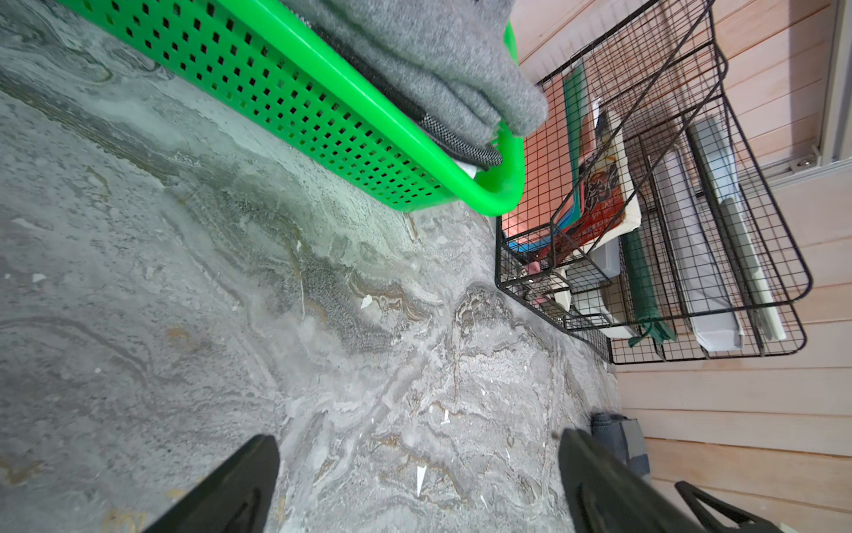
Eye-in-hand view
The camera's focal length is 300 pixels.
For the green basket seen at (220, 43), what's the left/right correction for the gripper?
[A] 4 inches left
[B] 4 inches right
[A] 4 inches left
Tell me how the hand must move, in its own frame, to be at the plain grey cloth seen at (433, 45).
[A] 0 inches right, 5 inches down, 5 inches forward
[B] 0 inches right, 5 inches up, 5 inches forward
[B] 0 inches right, 5 inches up, 5 inches forward
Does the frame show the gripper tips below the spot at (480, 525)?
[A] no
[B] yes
[A] no
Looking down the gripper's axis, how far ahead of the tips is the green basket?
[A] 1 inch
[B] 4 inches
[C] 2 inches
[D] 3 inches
[B] 4 inches
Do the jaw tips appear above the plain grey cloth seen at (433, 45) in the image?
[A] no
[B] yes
[A] no
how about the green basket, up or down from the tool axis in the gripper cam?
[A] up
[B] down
[A] up
